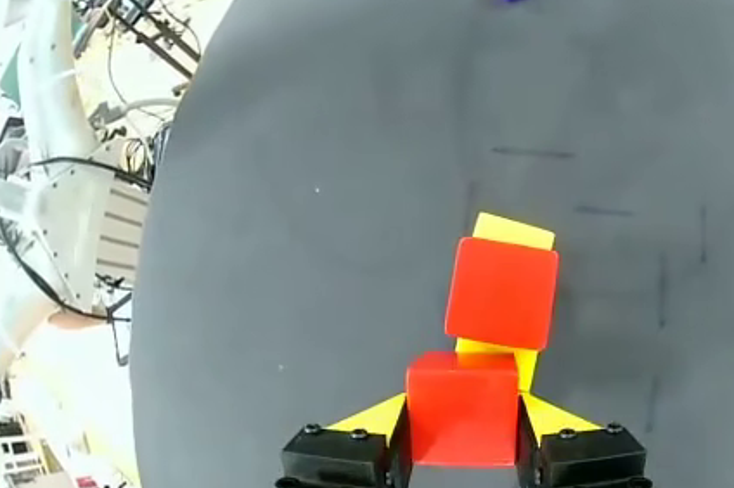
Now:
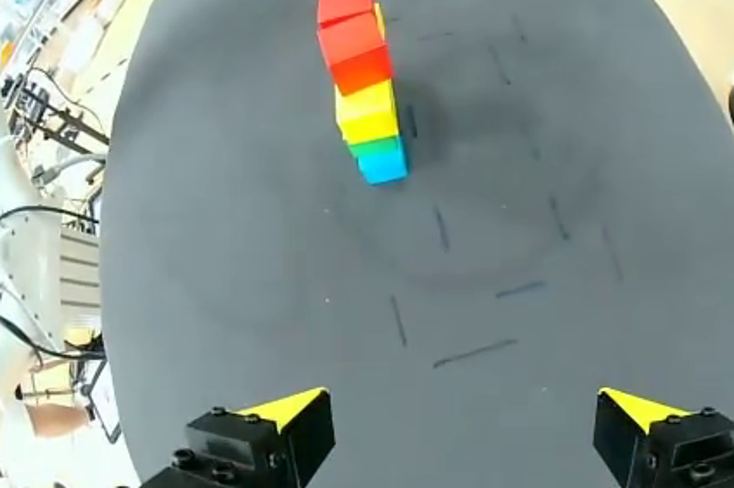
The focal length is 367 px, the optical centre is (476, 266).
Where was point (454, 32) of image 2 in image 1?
[627, 212]
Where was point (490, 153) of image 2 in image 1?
[604, 415]
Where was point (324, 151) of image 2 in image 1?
[413, 336]
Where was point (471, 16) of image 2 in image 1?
[655, 191]
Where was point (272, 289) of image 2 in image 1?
hidden
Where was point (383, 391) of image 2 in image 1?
out of view
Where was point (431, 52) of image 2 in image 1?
[589, 239]
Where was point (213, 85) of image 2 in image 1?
[291, 142]
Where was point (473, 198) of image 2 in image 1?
hidden
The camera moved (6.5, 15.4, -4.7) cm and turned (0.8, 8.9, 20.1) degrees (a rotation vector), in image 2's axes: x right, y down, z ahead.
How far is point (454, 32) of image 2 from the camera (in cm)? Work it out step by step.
In image 1: (627, 212)
Lens distortion: too large to triangulate
Depth by eye: about 28.0 cm
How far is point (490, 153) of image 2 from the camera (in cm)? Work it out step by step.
In image 1: (604, 415)
Lens distortion: too large to triangulate
Depth by eye: about 26.5 cm
